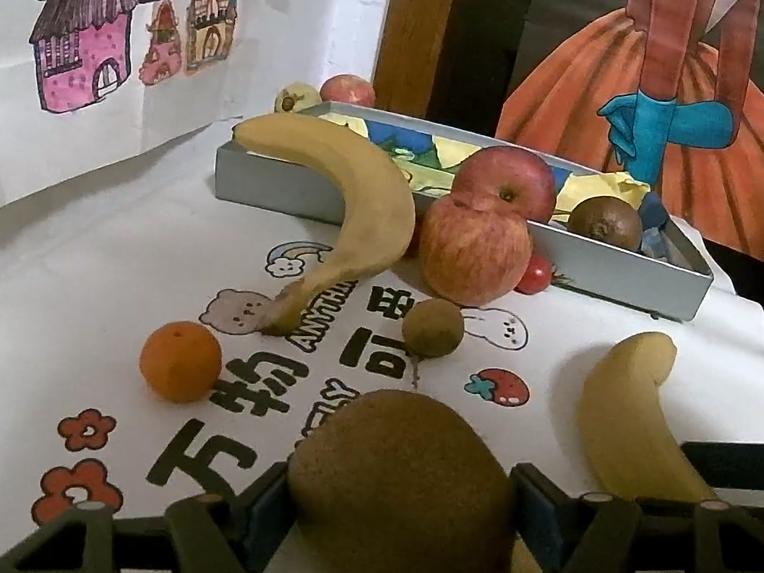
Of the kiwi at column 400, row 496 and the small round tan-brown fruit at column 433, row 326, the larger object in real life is the kiwi.
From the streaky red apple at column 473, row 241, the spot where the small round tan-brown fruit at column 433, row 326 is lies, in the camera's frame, 21mm to the left, 43mm down and 26mm back.
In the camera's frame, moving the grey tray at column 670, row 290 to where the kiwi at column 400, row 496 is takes 178mm to the left, 70mm down and 202mm back.
